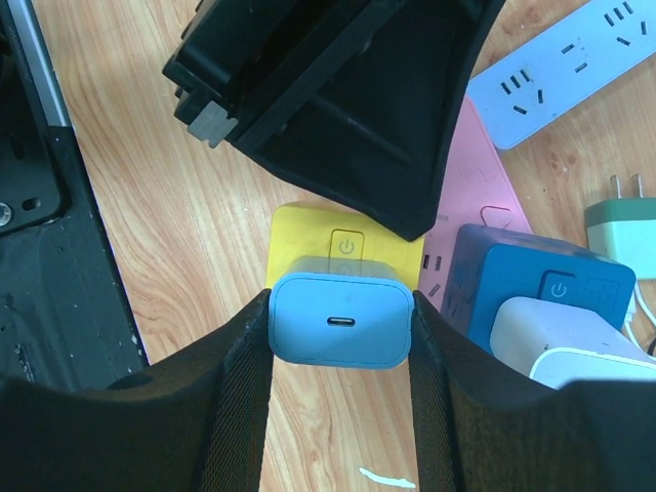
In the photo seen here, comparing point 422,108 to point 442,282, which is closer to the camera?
point 422,108

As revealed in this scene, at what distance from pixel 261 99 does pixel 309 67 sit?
0.041 feet

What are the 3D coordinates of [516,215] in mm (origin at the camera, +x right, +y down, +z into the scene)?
(96, -15, 217)

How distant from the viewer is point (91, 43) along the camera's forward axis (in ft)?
0.921

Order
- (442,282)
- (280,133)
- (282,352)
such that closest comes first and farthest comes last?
(280,133) < (282,352) < (442,282)

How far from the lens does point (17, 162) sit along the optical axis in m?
0.269

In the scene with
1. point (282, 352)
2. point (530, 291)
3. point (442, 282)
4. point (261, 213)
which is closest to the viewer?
point (282, 352)

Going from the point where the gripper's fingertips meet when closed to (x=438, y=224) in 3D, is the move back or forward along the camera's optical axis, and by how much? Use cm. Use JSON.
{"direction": "forward", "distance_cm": 7.2}

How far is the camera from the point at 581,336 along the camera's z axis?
0.133 metres

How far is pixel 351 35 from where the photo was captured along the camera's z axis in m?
0.088

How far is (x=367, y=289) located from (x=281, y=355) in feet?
0.107

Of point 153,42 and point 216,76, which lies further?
point 153,42

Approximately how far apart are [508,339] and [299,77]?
0.112m

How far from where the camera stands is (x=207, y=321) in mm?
268

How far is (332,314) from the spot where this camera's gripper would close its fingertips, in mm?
21

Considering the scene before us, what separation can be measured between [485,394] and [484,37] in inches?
3.15

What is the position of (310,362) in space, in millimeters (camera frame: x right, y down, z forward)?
(-5, 35, 133)

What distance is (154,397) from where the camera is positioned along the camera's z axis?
6.3 cm

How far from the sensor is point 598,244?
0.236 m

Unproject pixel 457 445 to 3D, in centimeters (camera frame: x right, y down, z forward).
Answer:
(2.0, 3.0, 6.6)

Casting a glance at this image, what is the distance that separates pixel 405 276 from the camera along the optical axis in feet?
0.552

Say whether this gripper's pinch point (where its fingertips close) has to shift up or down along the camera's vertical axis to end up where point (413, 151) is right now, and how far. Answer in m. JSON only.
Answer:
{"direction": "up", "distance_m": 0.046}

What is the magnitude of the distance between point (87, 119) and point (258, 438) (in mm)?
243

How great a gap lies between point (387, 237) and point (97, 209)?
0.195 meters

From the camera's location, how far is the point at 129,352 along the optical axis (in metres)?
0.270

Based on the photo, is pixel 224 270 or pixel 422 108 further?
pixel 224 270

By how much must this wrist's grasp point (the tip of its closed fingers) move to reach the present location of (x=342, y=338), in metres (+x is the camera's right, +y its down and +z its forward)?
(-0.001, 0.009, -0.019)
